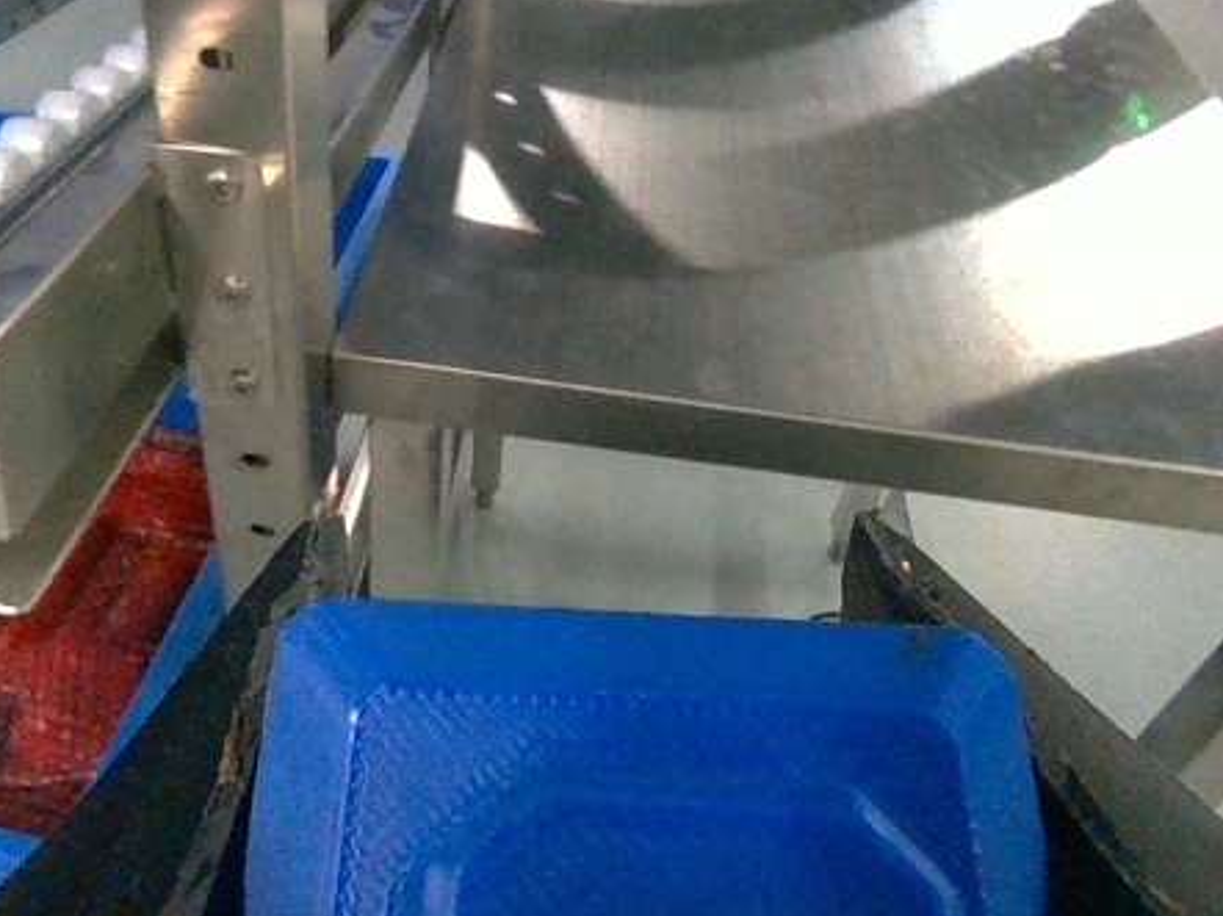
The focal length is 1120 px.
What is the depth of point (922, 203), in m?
0.65
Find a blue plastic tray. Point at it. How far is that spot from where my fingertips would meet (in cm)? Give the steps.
Where the fingertips would meet: at (590, 576), depth ~ 10.0 cm
Blue plastic tray: at (493, 781), depth ~ 6.0 cm
Ahead = object depth - fingertip depth = 6.0 - 10.0 = -4.0 cm
Right of the fingertips ~ -0.9 cm
Down from the fingertips ~ 0.2 cm
Total distance = sqrt(ahead**2 + right**2 + down**2) = sqrt((-4.0)**2 + (-0.9)**2 + 0.2**2) = 4.1 cm
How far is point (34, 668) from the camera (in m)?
0.76
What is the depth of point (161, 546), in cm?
90.8
